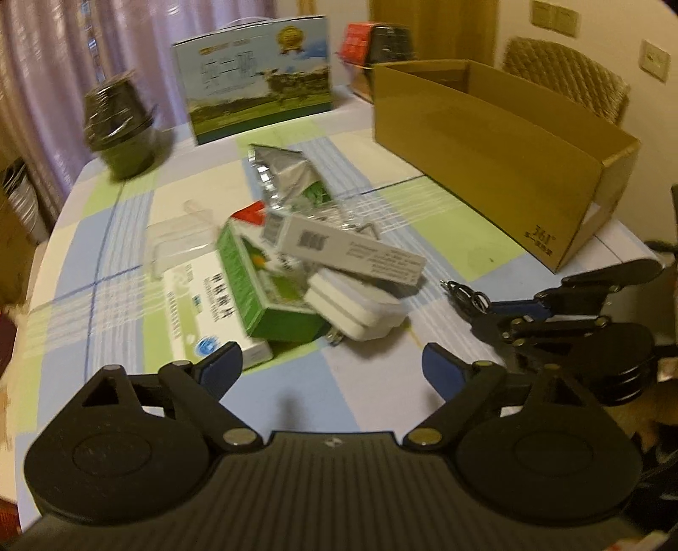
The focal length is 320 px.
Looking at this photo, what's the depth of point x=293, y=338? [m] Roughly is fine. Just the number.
0.23

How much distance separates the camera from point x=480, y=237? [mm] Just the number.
314

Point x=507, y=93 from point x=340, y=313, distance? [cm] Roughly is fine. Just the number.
47

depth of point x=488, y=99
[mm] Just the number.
447

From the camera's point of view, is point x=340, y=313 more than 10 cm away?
yes

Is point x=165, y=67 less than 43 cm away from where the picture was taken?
no

